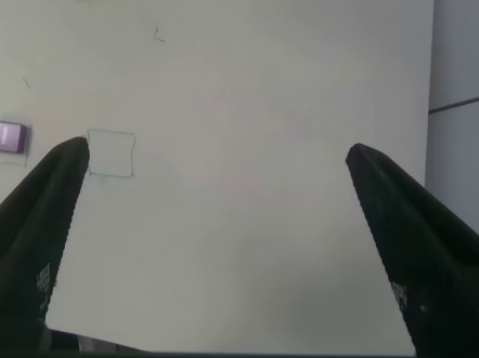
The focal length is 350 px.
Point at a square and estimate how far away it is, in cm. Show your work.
Position in the image: (112, 143)
Edge pixels: (110, 175), (111, 131)
Size in the image = √((111 − 110)² + (175 − 131)²) = 44 px
Real size ≈ 4.7 cm
Depth = focal length × real size ÷ size in the image = 350 × 4.7 ÷ 44 = 37.4 cm
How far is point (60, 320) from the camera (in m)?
0.362
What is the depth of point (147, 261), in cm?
37.3
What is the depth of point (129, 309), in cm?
36.9
